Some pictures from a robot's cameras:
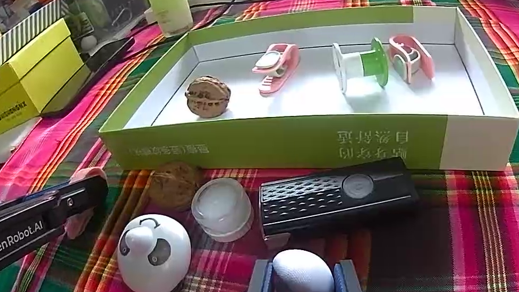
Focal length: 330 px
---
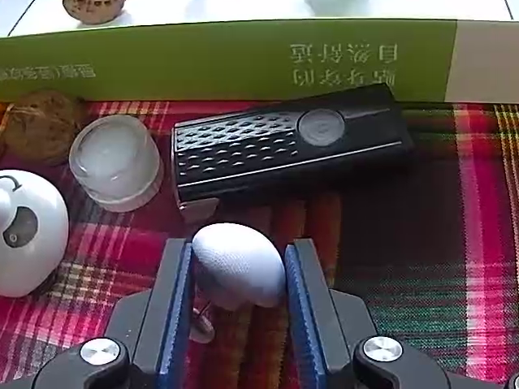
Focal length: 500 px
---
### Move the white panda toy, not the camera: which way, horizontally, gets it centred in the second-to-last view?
Right.

